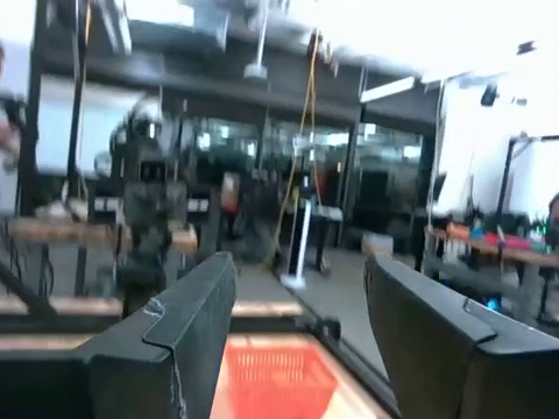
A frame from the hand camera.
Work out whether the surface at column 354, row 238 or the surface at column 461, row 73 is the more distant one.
The surface at column 354, row 238.
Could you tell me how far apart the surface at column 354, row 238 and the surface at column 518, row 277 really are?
2.39 m.
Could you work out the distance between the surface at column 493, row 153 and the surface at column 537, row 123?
0.51 m.
